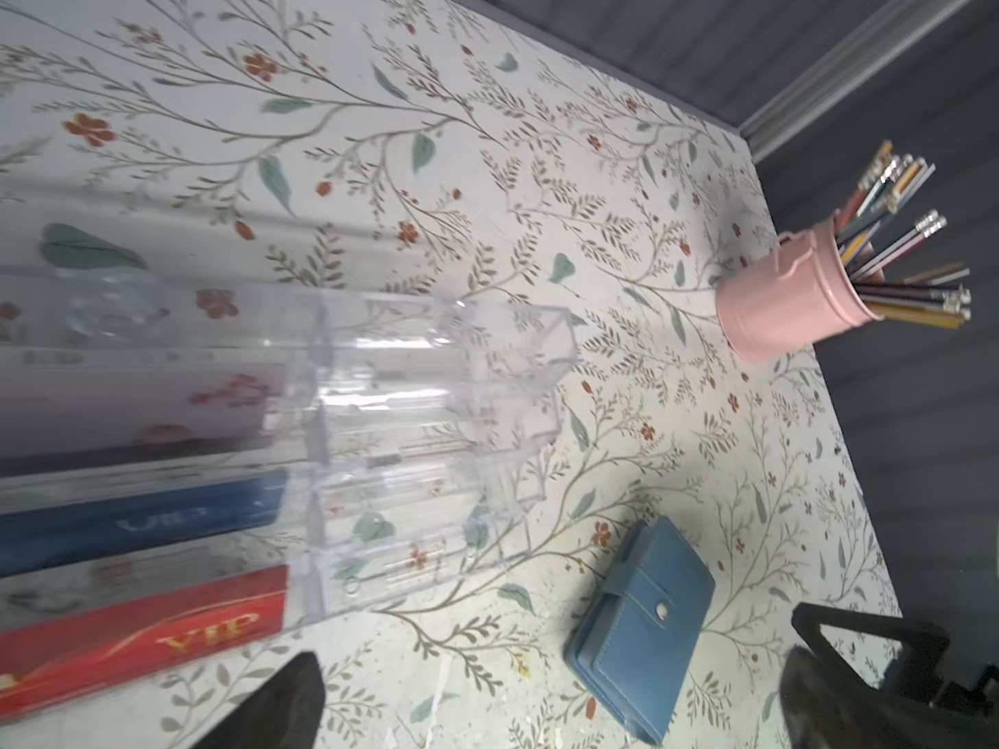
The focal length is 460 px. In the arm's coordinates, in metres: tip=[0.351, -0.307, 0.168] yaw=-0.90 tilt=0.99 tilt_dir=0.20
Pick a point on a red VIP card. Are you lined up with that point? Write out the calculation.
Red VIP card: pixel (107, 656)
Spot straight below the gripper: (354, 640)
Offset right in the picture ~ -0.082 m
Offset up in the picture ~ 0.000 m
Picture right, in the arm's axes = (cos(yaw), sin(yaw)) = (cos(-0.90), sin(-0.90)) = (0.622, -0.783)
Picture up, in the arm's axes = (-sin(yaw), cos(yaw)) = (0.783, 0.622)
Move = offset right * picture right + offset up * picture up = -0.082 * (0.622, -0.783) + 0.000 * (0.783, 0.622) = (-0.051, 0.064) m
Target = tip + move = (0.351, -0.307) + (-0.051, 0.064) = (0.300, -0.243) m
Length of the move = sqrt((-0.051)**2 + 0.064**2) = 0.082 m
Lined up (within 0.02 m)? 0.082 >= 0.02, so no
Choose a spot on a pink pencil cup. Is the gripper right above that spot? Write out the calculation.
Pink pencil cup: pixel (789, 301)
Spot straight below the gripper: (354, 640)
Offset right in the picture ~ 0.313 m
Offset up in the picture ~ 0.246 m
Picture right, in the arm's axes = (cos(yaw), sin(yaw)) = (cos(-0.90), sin(-0.90)) = (0.622, -0.783)
Picture up, in the arm's axes = (-sin(yaw), cos(yaw)) = (0.783, 0.622)
Move = offset right * picture right + offset up * picture up = 0.313 * (0.622, -0.783) + 0.246 * (0.783, 0.622) = (0.387, -0.092) m
Target = tip + move = (0.351, -0.307) + (0.387, -0.092) = (0.738, -0.399) m
Length of the move = sqrt(0.387**2 + (-0.092)**2) = 0.398 m
Lined up (within 0.02 m)? 0.398 >= 0.02, so no
